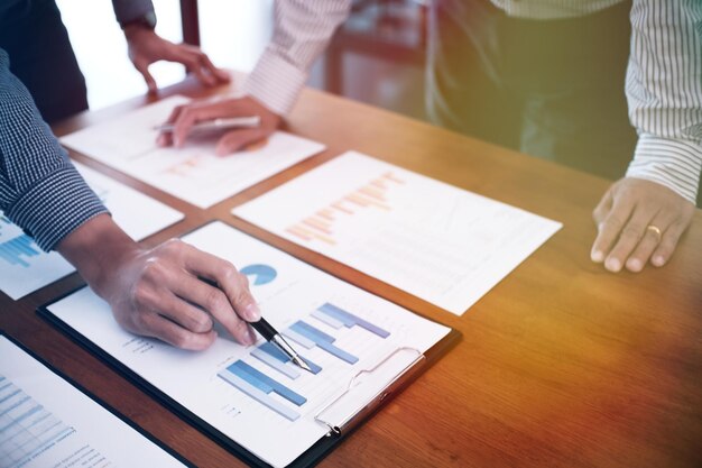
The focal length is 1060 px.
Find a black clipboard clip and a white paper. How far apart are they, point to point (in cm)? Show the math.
Black clipboard clip: at (370, 390), depth ~ 76.9 cm
White paper: at (403, 228), depth ~ 96.6 cm
Offset in the image plane ~ 12.3 cm
Depth offset = 96.6 - 76.9 = 19.7 cm
Straight-line distance = sqrt(offset in the image plane**2 + depth offset**2) = sqrt(12.3**2 + 19.7**2) = 23.2 cm
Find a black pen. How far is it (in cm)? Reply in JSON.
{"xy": [271, 336], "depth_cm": 79.9}
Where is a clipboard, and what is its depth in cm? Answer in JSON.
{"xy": [323, 414], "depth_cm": 74.9}
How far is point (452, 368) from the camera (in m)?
0.800
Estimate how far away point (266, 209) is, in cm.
100.2
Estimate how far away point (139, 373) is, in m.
0.782
